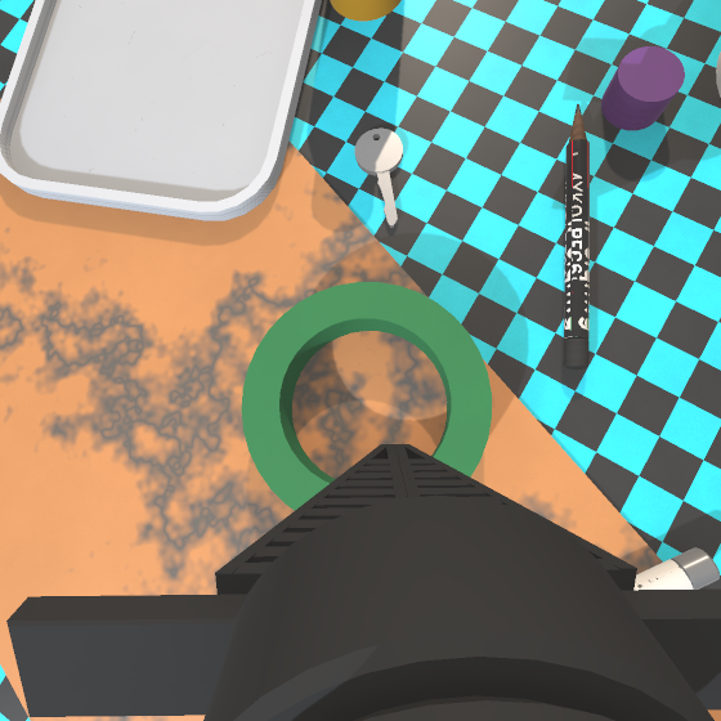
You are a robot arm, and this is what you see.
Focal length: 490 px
(1) Determine whether the key at (381, 164) is located at a distance greater than 15 cm from the camera.
Solution: yes
(2) Looking at this photo, is the tray at (156, 102) farther from the camera than the pen at (577, 249)?
Solution: yes
(3) So how far away from us is point (389, 67) in this picture in centimetres? No need to be exact.
Solution: approximately 27 cm
(4) What distance is point (50, 511) from the camera at in centimetres? No need to be exact.
Solution: approximately 25 cm
(5) For this image, is point (207, 88) less than 14 cm away from the camera?
Solution: no
(6) depth from camera for the cylinder at (643, 88)
[centimetres] No need to be exact.
Solution: approximately 23 cm
(7) how far away is the tray at (156, 102) from the key at (381, 164)
[centimetres] No need to be exact.
Solution: approximately 14 cm
